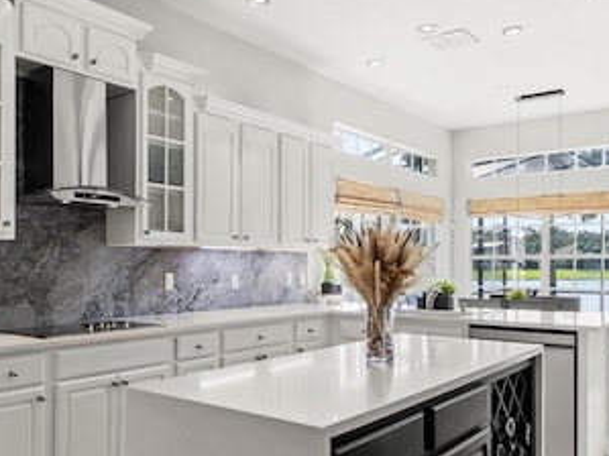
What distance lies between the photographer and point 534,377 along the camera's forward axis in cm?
288

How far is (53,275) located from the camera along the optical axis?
143 inches

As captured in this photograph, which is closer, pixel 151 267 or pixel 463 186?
pixel 151 267

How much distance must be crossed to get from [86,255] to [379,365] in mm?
2282

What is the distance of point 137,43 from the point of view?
14.0 feet

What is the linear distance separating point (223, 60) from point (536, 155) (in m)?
5.00

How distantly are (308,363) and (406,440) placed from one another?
0.58 metres

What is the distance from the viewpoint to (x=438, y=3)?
4682 mm

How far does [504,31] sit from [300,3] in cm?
170

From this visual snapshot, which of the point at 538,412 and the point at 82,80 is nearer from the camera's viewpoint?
the point at 538,412

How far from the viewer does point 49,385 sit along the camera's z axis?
2.92 metres

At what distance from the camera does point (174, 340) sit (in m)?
3.62

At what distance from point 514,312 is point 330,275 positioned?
1777 mm

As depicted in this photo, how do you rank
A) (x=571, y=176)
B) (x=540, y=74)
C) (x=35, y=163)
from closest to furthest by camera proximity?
(x=35, y=163) → (x=540, y=74) → (x=571, y=176)

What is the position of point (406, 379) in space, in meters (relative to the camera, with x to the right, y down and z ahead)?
(0.31, 0.47, 2.01)

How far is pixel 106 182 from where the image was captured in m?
3.80

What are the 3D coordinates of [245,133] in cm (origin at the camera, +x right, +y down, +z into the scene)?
(-45, -69, 481)

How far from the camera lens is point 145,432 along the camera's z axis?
5.63ft

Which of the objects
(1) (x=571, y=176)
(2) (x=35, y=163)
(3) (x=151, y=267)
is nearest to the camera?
(2) (x=35, y=163)

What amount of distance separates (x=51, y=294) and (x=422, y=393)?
99.1 inches

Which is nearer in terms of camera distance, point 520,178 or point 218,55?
point 218,55

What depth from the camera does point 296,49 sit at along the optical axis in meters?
5.59

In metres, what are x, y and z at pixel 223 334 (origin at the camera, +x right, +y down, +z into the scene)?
(-0.52, 0.68, 4.00)
